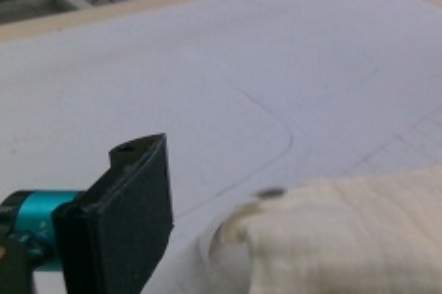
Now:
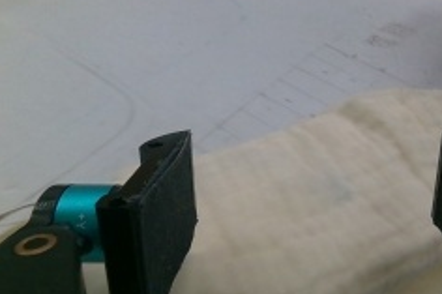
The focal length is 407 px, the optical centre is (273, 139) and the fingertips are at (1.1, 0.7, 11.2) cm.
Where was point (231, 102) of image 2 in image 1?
[372, 140]
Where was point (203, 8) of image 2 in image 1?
[340, 59]
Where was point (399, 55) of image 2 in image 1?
out of view
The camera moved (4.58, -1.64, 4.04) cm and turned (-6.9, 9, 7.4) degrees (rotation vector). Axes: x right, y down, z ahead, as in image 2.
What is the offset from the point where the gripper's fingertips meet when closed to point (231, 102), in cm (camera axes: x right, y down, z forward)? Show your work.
Same point in image 1: (372, 140)
Lens distortion: small
Without the rotation = (372, 140) rotated by (6.9, -9, -7.4) degrees = (303, 83)
Disparity in x = 303 - 231 = 72 px
Pixels from centre = 303 - 273 = 30 px
Depth = (focal length * move right - pixels from centre * move ahead) / disparity = (407 * 4.58 - 30 * 4.04) / 72 = (1864.06 - 121.2) / 72 = 1742.86 / 72 = 24.2 cm
Right of the camera = (x - centre x) * depth / focal length = (231 - 273) * 24.2 / 407 = -2.5 cm
Down from the camera = (y - centre y) * depth / focal length = (102 - 139) * 24.2 / 407 = -2.2 cm
From the fingertips = (right, down, depth) - fingertips = (-2.5, -2.2, 24.2) - (1.1, 0.7, 11.2) = (-3.6, -2.9, 13.0) cm
Is that point where the fingertips would close? no
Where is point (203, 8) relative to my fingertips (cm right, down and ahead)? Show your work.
Same point in image 1: (340, 59)
Lens distortion: small
Without the rotation = (340, 59) rotated by (6.9, -9, -7.4) degrees = (262, 4)
Disparity in x = 262 - 203 = 59 px
Pixels from centre = 262 - 273 = -11 px
Depth = (focal length * move right - pixels from centre * move ahead) / disparity = (407 * 4.58 - (-11) * 4.04) / 59 = (1864.06 - (-44.44)) / 59 = 1908.5 / 59 = 32.3 cm
Right of the camera = (x - centre x) * depth / focal length = (203 - 273) * 32.3 / 407 = -5.6 cm
Down from the camera = (y - centre y) * depth / focal length = (8 - 139) * 32.3 / 407 = -10.4 cm
From the fingertips = (right, down, depth) - fingertips = (-5.6, -10.4, 32.3) - (1.1, 0.7, 11.2) = (-6.7, -11.1, 21.1) cm
Is that point where the fingertips would close? no
